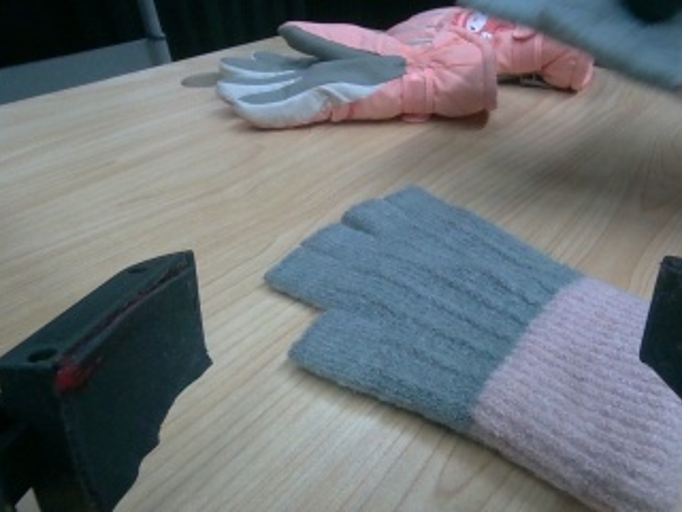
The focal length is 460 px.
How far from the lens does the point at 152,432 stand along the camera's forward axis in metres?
0.078

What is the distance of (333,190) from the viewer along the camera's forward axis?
26.4cm

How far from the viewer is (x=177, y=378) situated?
85 mm

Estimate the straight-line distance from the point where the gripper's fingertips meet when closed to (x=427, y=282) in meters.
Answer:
0.070

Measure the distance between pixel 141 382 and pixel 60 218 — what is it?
0.221 m

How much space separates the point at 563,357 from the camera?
0.462 ft

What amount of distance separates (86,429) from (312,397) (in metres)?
0.096

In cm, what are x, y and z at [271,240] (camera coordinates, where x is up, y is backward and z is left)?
(0.8, -22.9, 3.3)

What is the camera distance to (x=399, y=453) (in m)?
0.135

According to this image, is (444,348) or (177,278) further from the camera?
(444,348)

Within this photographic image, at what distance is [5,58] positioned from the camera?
1254 millimetres

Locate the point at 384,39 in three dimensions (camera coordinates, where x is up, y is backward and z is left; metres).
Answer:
(0.169, -0.359, -0.035)

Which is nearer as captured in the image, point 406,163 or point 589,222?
point 589,222

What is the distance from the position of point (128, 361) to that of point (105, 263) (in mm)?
169

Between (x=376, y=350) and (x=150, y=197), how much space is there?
0.178 meters

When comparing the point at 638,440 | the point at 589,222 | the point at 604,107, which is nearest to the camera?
the point at 638,440

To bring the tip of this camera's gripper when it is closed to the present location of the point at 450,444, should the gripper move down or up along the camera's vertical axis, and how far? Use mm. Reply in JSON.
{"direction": "down", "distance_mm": 49}

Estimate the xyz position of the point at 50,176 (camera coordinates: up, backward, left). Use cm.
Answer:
(5.0, -30.3, 18.0)

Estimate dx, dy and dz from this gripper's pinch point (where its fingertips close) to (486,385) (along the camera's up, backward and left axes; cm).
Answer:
(-3.1, -2.4, -2.5)

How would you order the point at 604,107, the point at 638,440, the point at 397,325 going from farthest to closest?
1. the point at 604,107
2. the point at 397,325
3. the point at 638,440

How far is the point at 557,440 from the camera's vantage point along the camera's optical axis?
0.122 meters

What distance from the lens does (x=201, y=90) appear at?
1.389ft

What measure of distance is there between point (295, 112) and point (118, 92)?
20.4 cm

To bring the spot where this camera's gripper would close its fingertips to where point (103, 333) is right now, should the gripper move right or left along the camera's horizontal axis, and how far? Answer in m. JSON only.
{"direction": "left", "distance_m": 0.052}

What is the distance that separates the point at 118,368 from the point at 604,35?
0.724 feet

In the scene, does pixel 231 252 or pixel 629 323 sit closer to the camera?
pixel 629 323

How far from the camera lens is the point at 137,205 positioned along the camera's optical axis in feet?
0.867
